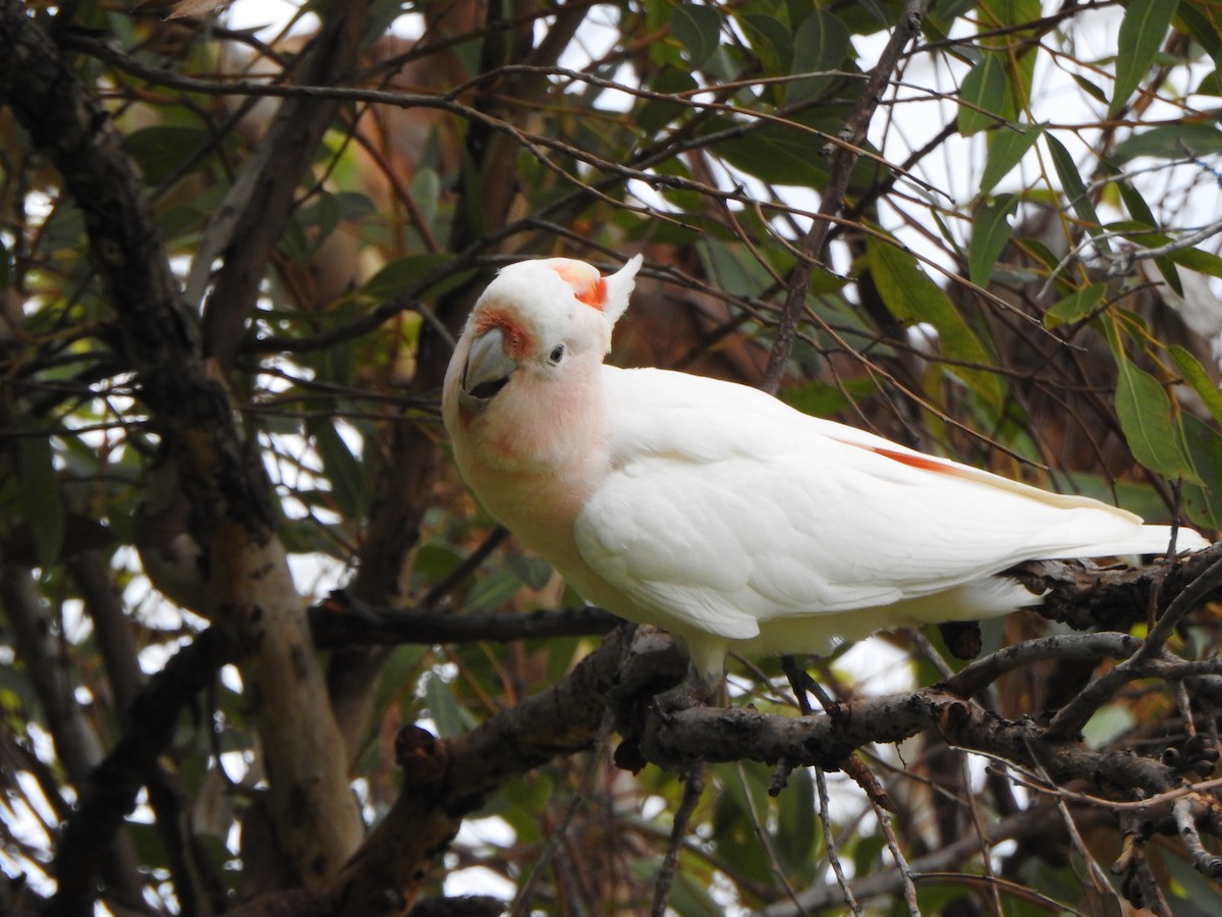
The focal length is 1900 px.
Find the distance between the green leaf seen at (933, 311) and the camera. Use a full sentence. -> From the lens, the green leaf seen at (933, 311) is about 82.7 centimetres away.
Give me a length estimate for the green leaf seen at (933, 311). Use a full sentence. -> The maximum extent of the green leaf seen at (933, 311) is roughly 9.0 centimetres.
